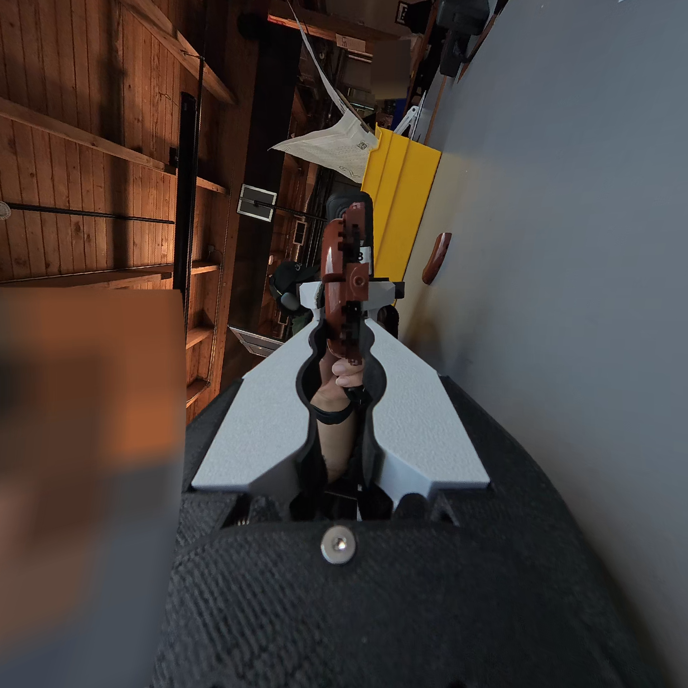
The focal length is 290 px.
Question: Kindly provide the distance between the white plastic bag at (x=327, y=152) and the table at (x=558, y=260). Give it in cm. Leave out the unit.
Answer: 47.2

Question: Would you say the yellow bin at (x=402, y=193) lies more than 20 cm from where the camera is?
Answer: Yes

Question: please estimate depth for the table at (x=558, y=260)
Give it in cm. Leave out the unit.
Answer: 12.0

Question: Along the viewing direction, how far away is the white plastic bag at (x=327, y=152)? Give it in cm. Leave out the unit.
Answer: 48.0

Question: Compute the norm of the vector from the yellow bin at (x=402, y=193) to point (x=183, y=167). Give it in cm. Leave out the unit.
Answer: 407.4

